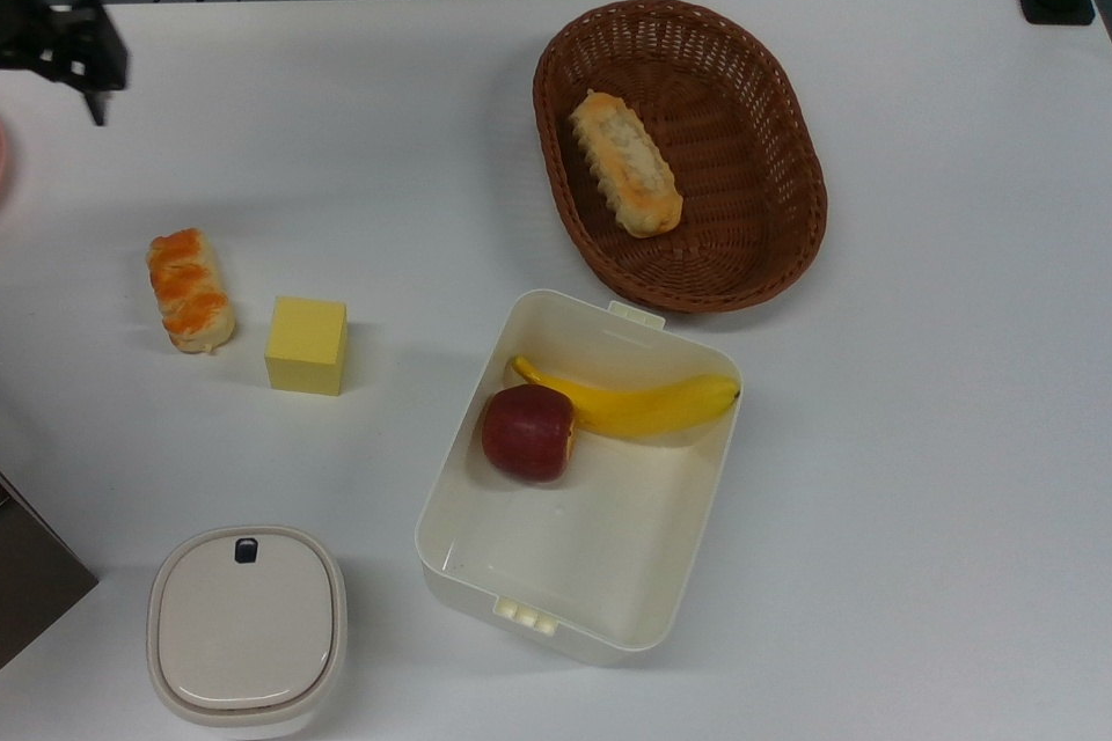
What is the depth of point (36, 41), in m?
0.630
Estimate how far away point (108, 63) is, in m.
0.650
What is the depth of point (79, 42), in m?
0.631
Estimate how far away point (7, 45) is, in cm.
62.5
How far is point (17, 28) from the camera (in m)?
0.600
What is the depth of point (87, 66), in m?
0.675
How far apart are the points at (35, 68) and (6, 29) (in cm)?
5.2
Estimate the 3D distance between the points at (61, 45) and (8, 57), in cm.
4.0
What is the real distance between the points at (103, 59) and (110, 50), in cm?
0.8
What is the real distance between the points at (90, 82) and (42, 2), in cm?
6.3
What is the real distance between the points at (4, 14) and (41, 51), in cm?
5.6
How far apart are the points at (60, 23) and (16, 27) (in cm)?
3.3
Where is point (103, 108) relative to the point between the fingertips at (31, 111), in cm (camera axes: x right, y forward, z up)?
5.4, -1.2, -0.1
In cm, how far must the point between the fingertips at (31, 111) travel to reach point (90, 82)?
7.3
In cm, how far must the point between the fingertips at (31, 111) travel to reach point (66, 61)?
7.6
